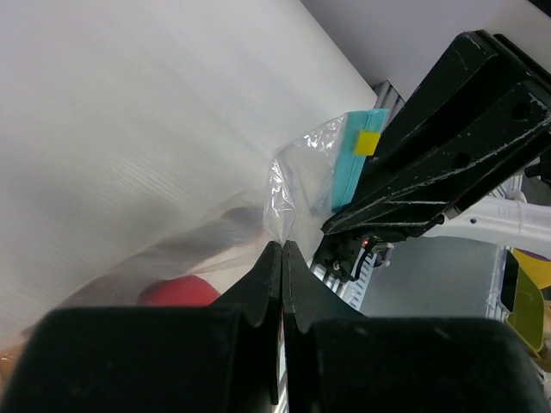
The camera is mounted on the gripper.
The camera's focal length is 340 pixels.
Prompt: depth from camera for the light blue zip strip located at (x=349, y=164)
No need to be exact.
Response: about 17 centimetres

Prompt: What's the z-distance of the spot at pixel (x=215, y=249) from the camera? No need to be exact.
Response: about 41 centimetres

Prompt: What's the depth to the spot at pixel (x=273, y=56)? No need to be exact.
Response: about 50 centimetres

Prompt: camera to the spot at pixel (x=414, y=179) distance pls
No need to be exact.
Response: about 18 centimetres

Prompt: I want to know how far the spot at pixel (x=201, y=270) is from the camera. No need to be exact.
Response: about 39 centimetres

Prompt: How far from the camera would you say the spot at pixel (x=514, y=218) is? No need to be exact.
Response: about 41 centimetres

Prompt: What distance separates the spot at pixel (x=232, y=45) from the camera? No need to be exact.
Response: about 46 centimetres

